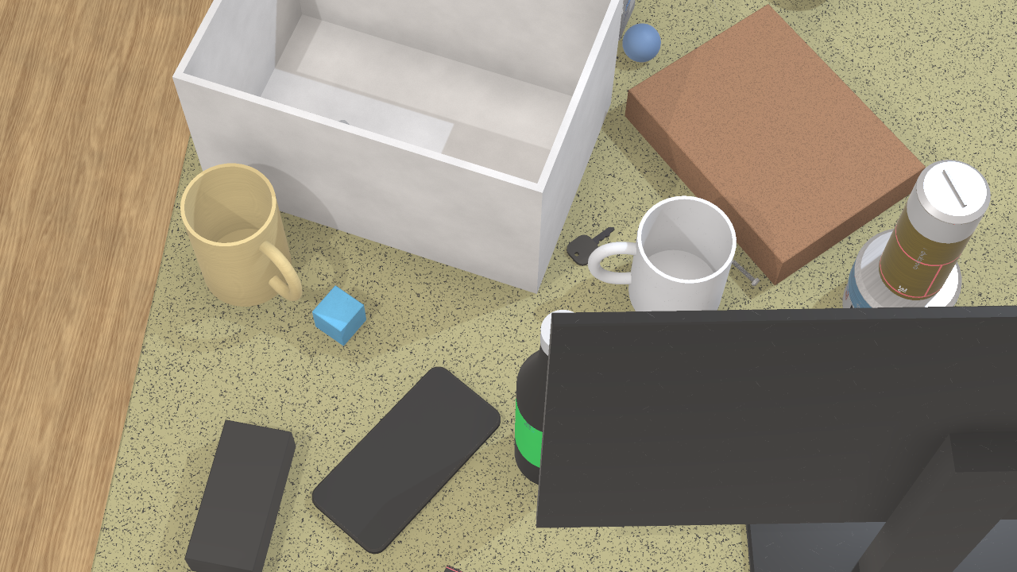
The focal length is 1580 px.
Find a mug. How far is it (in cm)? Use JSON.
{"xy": [677, 252], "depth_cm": 133.6}
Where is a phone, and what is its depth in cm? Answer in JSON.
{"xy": [406, 459], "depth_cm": 124.8}
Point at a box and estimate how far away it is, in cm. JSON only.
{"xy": [773, 141], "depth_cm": 134.0}
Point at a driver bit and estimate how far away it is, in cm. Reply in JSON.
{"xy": [954, 187], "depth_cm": 113.2}
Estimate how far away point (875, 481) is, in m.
1.05
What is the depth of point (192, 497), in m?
1.24
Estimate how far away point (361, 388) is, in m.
1.28
